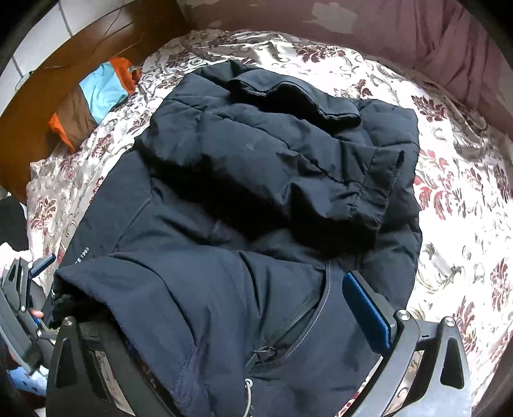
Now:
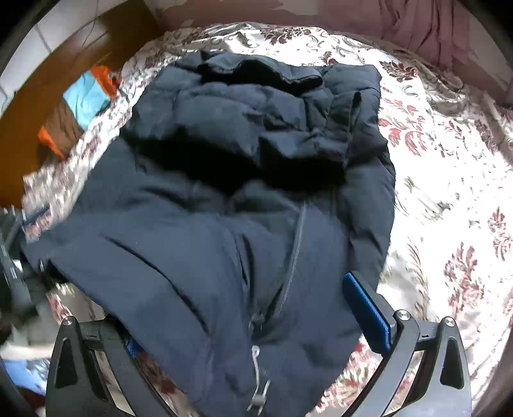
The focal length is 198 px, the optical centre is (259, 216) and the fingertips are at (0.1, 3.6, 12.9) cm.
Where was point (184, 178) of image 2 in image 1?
[204, 214]
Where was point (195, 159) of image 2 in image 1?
[217, 194]
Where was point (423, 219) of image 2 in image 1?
[435, 284]
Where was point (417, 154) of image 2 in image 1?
[442, 218]
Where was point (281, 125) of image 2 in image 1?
[314, 171]
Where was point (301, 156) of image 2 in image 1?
[335, 217]
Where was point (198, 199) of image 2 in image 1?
[217, 241]
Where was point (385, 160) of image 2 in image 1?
[415, 226]
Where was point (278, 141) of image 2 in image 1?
[311, 193]
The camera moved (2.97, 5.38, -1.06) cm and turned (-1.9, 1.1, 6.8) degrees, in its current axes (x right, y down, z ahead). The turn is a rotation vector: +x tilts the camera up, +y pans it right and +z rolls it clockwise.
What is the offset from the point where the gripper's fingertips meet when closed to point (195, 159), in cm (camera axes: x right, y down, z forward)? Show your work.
Same point in image 1: (217, 194)
Lens distortion: too large to triangulate
Estimated depth ≈ 28.0 cm
Right of the camera ≈ -9.8 cm
Down from the camera ≈ -8.7 cm
From the fingertips = (right, down, depth) - fingertips = (-9.8, -8.7, 28.0) - (0.1, 3.6, 12.9) = (-9.9, -12.3, 15.1) cm
Between the fingers? no
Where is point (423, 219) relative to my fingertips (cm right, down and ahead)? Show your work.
Same point in image 1: (435, 284)
Lens distortion: too large to triangulate
Estimated depth ≈ 17.6 cm
Right of the camera ≈ 19.7 cm
Down from the camera ≈ 0.3 cm
From the fingertips = (right, down, depth) - fingertips = (19.7, 0.3, 17.6) - (0.1, 3.6, 12.9) = (19.6, -3.3, 4.7) cm
Between the fingers? no
